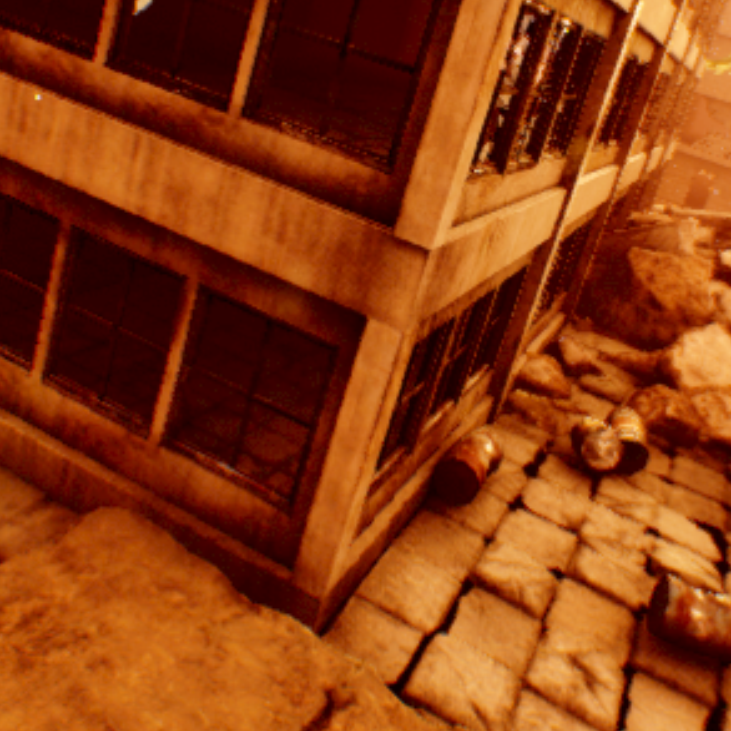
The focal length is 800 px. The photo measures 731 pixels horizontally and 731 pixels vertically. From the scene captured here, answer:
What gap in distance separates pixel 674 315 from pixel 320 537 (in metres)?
11.0

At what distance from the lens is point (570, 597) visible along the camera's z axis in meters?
8.38

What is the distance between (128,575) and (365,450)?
1.95 meters

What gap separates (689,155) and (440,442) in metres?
35.4

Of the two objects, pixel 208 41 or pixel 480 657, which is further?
pixel 208 41

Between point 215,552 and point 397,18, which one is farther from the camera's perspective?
point 397,18

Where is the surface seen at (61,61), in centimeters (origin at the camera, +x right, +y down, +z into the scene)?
(-260, -265, 684)

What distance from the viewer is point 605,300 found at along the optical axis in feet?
53.0

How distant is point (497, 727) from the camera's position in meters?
6.79

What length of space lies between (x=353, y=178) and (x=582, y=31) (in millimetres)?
3603

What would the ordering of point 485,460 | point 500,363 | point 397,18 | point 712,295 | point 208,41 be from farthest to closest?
point 397,18, point 712,295, point 208,41, point 500,363, point 485,460

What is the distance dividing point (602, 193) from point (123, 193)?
30.1 feet

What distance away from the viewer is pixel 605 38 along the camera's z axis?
8925 millimetres

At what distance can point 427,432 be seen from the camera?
889 centimetres

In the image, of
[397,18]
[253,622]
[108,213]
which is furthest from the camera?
[397,18]

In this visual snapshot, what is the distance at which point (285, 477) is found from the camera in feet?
27.4

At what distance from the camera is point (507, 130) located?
6986 millimetres

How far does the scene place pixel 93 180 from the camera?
22.5 ft

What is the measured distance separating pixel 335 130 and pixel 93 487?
467cm

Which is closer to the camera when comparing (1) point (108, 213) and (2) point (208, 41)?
(1) point (108, 213)

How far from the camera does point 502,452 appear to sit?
9723 millimetres

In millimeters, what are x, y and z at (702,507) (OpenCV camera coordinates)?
(4651, 1884, 11042)

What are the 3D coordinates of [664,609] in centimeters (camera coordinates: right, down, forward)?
(281, 220, 769)
